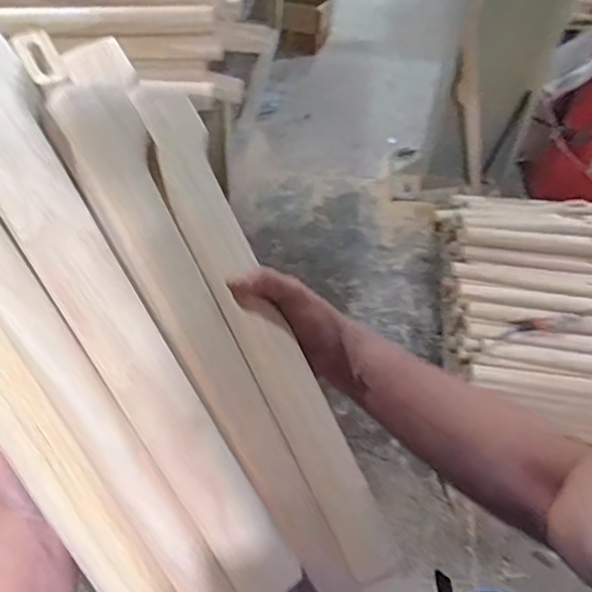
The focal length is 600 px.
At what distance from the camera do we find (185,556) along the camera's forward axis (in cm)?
32.5

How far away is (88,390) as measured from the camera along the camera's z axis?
344mm

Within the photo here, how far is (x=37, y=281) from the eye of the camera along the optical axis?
1.187 feet

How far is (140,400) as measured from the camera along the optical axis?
13.25 inches

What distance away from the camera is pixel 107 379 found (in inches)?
13.48

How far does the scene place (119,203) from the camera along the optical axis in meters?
0.42

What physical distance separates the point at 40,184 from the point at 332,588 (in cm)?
31.4

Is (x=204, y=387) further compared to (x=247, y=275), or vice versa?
(x=247, y=275)

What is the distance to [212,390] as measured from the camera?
389 millimetres

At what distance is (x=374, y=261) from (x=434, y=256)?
203mm

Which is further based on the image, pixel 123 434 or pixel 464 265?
pixel 464 265

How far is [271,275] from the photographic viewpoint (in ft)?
1.42

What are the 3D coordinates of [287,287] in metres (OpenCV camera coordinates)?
(-0.007, -0.006, 0.437)

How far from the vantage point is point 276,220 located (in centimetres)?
219.8

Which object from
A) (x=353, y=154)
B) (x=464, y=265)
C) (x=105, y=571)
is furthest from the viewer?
(x=353, y=154)

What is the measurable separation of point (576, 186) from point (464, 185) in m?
0.37

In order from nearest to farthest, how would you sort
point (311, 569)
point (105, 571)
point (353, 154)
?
point (105, 571)
point (311, 569)
point (353, 154)

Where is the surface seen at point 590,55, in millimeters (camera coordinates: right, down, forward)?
(907, -740, 1950)

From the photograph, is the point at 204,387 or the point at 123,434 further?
the point at 204,387

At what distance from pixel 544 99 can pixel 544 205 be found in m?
0.45

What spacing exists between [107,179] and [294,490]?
0.822 feet

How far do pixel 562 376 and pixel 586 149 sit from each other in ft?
3.19

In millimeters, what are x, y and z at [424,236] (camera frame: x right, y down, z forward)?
(445, -207, 2133)
